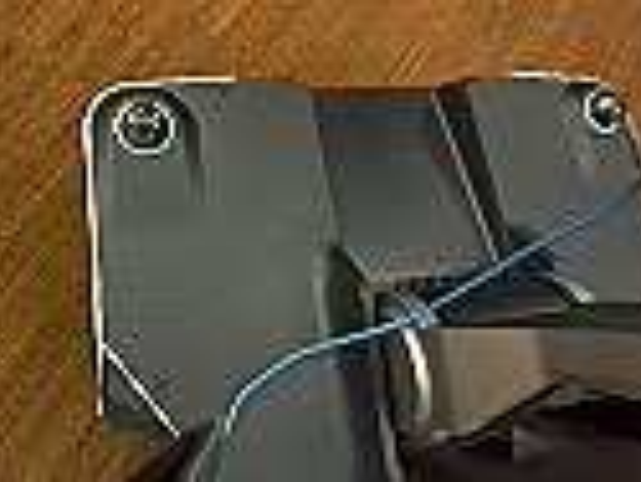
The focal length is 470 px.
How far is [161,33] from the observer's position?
2.280 feet

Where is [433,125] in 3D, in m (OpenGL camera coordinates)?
(0.133, 0.138, -0.567)

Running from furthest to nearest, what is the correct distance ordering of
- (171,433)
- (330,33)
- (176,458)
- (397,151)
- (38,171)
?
(330,33) → (38,171) → (397,151) → (171,433) → (176,458)

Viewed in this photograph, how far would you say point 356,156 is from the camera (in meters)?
0.52

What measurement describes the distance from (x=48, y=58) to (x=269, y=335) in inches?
23.07

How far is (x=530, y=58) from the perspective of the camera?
970 mm

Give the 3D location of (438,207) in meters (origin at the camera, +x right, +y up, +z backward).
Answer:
(0.132, 0.038, -0.538)

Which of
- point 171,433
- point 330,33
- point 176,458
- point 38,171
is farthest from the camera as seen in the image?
point 330,33

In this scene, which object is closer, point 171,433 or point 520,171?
point 171,433

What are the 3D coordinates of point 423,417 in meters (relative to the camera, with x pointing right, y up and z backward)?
(0.075, -0.131, -0.350)

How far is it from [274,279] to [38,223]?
16.84 inches

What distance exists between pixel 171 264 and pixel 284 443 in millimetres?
179

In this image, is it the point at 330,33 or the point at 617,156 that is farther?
the point at 330,33

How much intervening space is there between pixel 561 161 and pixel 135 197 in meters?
0.48

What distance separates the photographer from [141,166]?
0.41m

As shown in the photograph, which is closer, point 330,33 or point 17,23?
point 17,23

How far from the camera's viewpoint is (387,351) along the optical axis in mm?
376

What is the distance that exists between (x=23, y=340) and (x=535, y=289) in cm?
64.1

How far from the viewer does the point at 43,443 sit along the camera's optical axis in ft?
2.01

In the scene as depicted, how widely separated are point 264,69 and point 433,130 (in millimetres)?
365

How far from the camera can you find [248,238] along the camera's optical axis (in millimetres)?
426

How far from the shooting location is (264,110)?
46.6cm

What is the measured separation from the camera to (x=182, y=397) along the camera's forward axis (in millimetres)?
376
